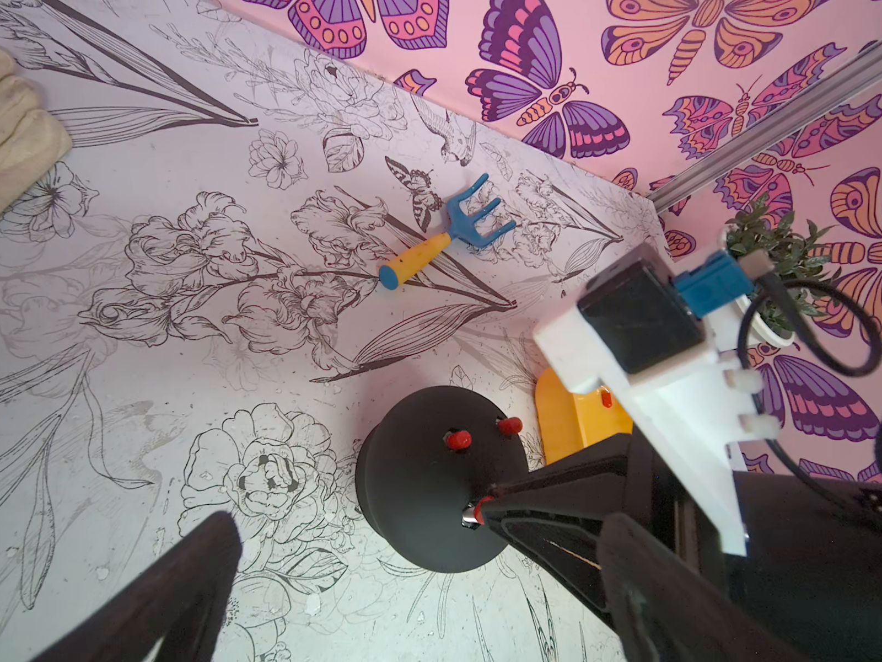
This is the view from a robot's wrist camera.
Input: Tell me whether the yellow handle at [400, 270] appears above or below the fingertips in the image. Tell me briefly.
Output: The yellow handle at [400, 270] appears above the fingertips in the image.
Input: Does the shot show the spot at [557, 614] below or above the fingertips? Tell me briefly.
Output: In the shot, the spot at [557, 614] is below the fingertips.
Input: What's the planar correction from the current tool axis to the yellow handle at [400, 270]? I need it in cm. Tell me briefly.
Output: It's 2.0 cm left and 3.1 cm down.
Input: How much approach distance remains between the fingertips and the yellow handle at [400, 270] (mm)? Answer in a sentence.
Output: The axial distance from the jaws to the yellow handle at [400, 270] is 286 mm.
